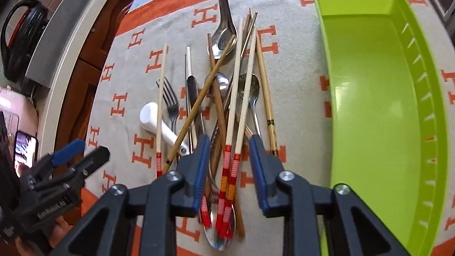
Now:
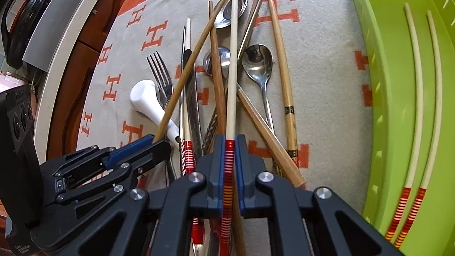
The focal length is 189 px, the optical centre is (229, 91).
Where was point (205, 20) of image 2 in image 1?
[203, 50]
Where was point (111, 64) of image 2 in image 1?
[116, 83]
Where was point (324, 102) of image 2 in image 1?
[295, 115]
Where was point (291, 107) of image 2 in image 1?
[271, 120]
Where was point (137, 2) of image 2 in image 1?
[135, 24]
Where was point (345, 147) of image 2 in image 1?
[311, 146]
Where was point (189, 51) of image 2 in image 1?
[192, 77]
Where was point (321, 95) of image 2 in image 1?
[293, 110]
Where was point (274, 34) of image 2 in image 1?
[258, 64]
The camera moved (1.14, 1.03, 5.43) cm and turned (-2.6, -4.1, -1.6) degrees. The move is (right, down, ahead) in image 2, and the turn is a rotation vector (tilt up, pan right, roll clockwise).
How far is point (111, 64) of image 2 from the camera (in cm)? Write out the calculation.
Match in image 1: (116, 83)
Lens distortion: too large to triangulate
Depth by eye ≈ 29.6 cm
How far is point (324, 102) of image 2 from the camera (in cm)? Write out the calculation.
Match in image 1: (295, 115)
Lens distortion: too large to triangulate
Depth by eye ≈ 12.3 cm
